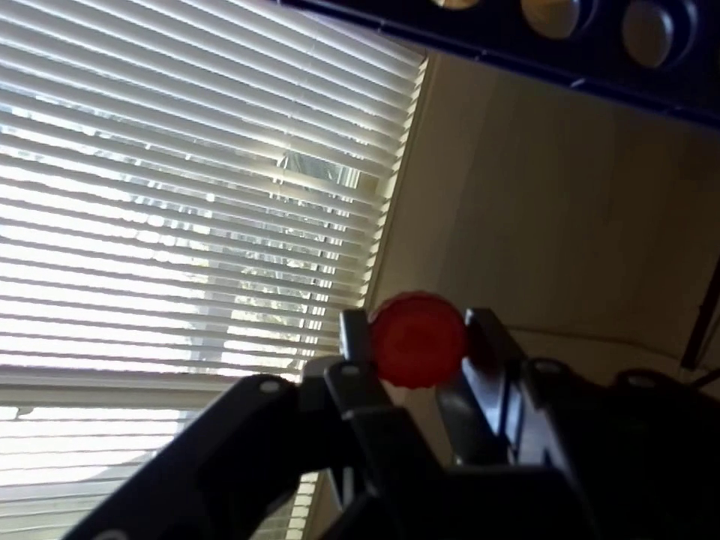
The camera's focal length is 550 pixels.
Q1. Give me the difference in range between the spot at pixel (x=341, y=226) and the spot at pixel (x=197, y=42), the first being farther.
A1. 16.5 cm.

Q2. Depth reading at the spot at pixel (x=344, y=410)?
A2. 10.9 cm.

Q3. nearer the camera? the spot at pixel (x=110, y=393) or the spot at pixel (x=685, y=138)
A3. The spot at pixel (x=110, y=393).

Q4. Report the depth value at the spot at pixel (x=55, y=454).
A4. 68.1 cm.

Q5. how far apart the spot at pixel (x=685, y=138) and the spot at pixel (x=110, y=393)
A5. 111.7 cm.

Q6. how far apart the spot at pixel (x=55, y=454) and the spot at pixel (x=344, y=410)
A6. 72.2 cm.

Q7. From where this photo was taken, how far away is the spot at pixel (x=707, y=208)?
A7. 108.8 cm.

